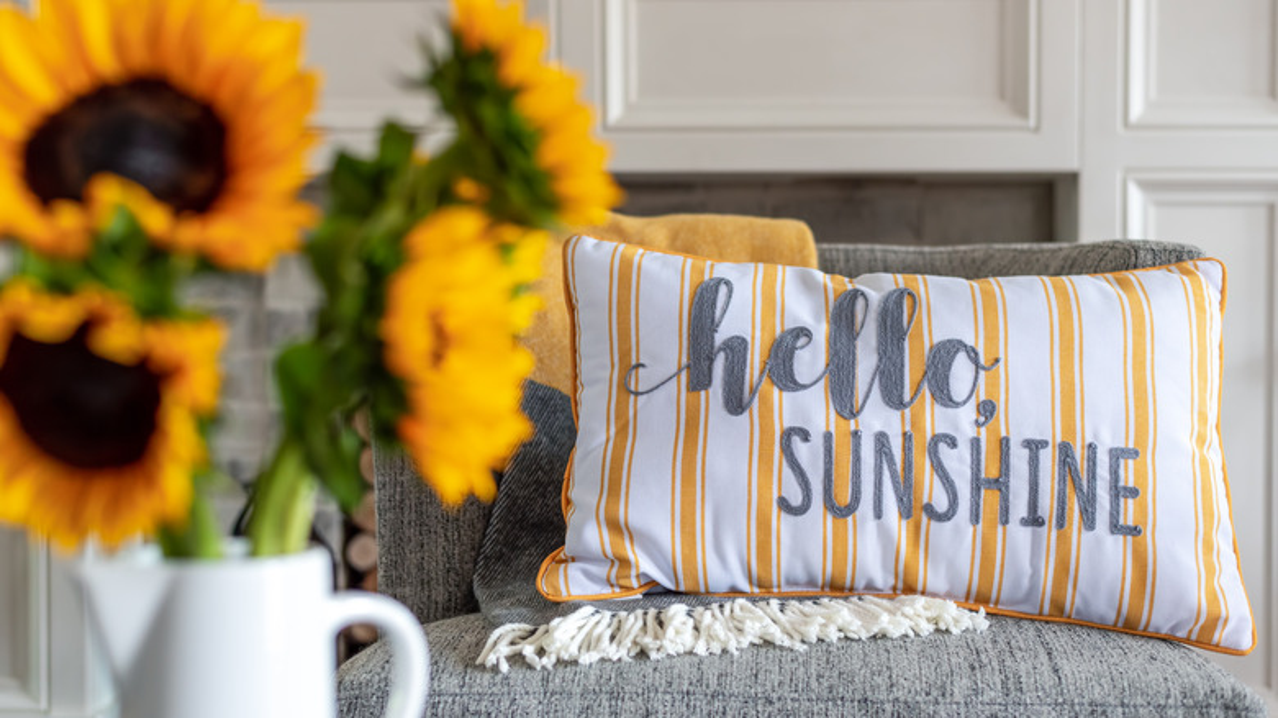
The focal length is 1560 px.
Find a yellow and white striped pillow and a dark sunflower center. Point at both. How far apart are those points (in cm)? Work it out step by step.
Yellow and white striped pillow: at (901, 440), depth: about 138.3 cm
Dark sunflower center: at (131, 145), depth: about 59.0 cm
Offset across the image: about 45.3 cm
Depth offset = 138.3 - 59.0 = 79.3 cm
Straight-line distance = sqrt(offset across the image^2 + depth offset^2) = sqrt(45.3^2 + 79.3^2) = 91.3 cm
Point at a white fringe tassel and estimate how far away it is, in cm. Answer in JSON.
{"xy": [723, 630], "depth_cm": 129.4}
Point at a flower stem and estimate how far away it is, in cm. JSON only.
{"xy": [282, 504], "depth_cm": 64.4}
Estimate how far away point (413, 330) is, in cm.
56.2
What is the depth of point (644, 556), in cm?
139.7
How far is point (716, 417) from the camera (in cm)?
139.7
